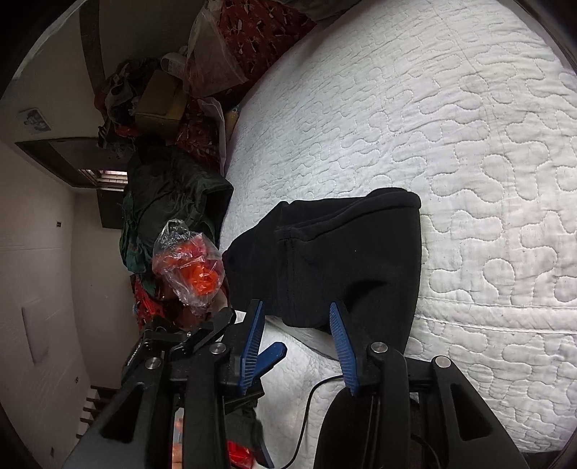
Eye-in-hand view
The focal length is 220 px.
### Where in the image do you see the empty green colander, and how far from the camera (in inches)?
Not visible

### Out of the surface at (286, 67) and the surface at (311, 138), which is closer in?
The surface at (311, 138)

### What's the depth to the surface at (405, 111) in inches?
About 5.4 in

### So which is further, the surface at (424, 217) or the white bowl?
Not in view

